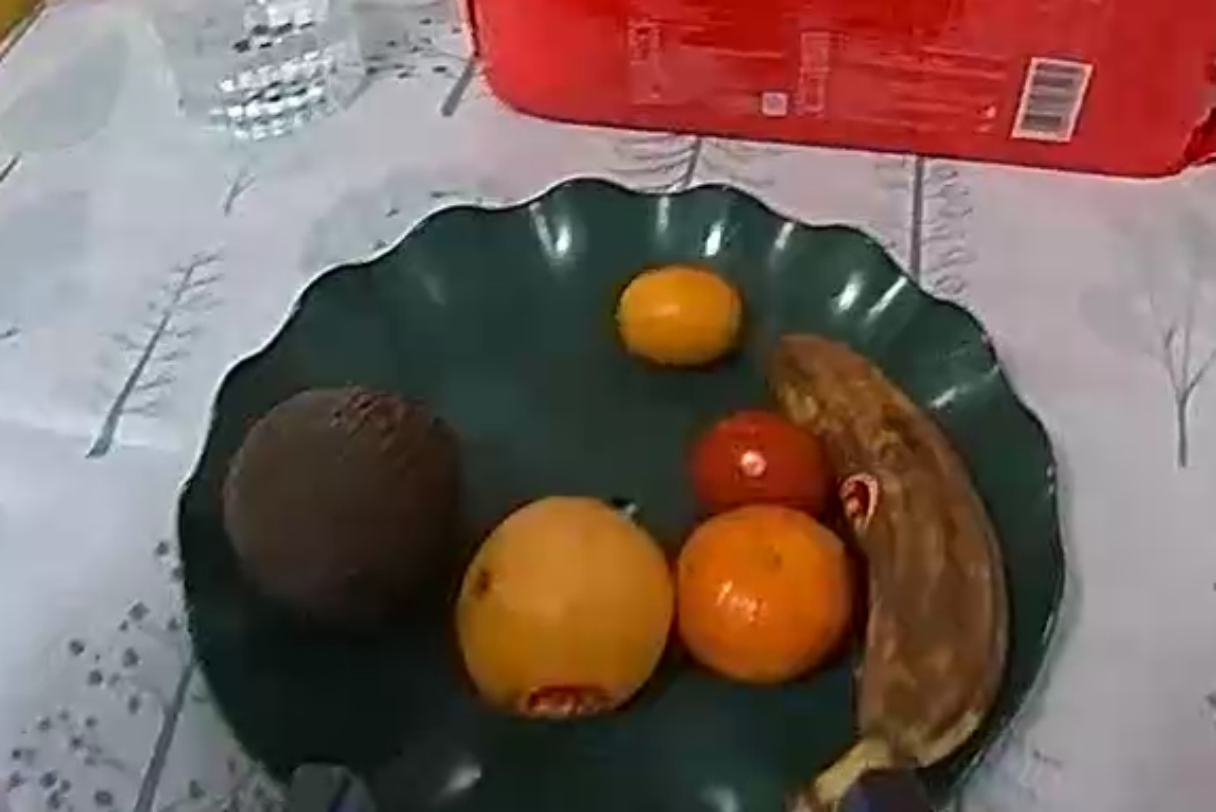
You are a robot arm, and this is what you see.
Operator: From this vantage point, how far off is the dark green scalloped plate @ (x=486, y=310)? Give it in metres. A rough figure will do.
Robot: 0.41
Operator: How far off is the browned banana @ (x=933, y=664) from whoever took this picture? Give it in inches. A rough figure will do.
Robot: 12
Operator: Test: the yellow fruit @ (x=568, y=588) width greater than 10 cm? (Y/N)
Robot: N
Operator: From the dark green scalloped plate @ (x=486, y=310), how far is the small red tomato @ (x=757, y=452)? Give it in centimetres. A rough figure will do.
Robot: 11
